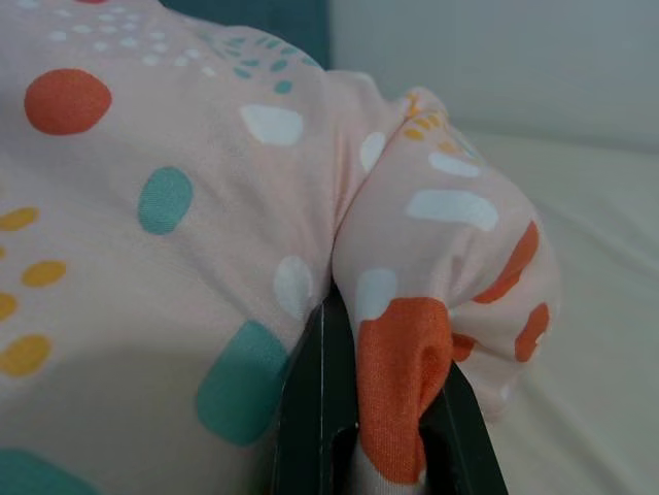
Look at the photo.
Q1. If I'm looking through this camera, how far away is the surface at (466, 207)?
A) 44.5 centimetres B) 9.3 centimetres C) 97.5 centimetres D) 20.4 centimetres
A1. B)

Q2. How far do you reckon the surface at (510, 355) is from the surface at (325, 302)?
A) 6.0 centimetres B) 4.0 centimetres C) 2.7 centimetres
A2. A)

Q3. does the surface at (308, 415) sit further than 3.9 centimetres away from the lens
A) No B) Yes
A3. B)

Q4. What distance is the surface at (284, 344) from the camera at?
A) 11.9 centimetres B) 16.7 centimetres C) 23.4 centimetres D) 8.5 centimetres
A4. D)

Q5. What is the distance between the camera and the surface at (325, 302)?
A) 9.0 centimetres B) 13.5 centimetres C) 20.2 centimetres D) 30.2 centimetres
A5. A)

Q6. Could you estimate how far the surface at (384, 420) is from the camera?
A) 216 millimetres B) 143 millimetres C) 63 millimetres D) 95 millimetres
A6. C)

